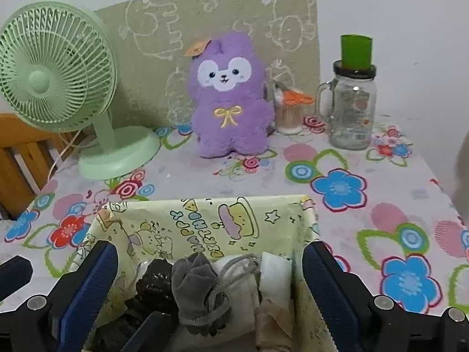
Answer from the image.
Estimate how far from the lens the green lid at pixel [354, 46] is.
Answer: That's 0.346 metres.
width of the purple plush at pixel [233, 116]?
Answer: It's about 0.120 metres across.
Please determine how far apart the purple plush at pixel [233, 116] and the green lid at pixel [354, 46] are.
Answer: They're about 0.221 metres apart.
